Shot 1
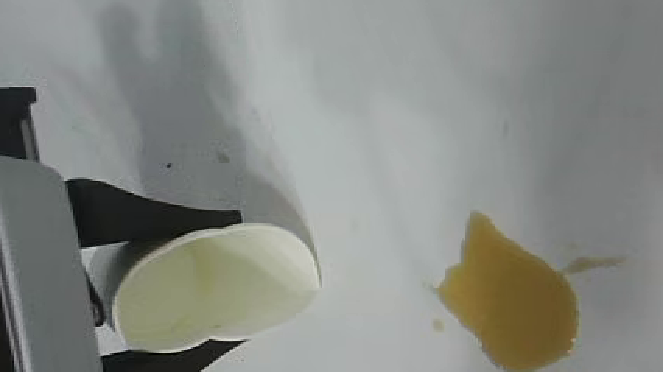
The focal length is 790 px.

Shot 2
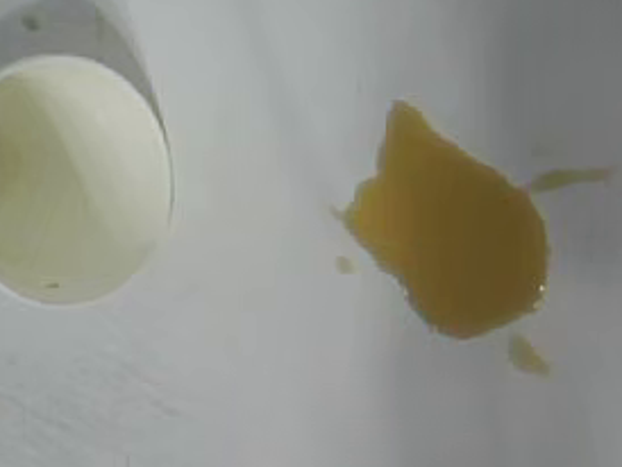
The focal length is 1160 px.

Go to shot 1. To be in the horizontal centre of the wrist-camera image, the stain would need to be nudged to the left.
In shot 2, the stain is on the right.
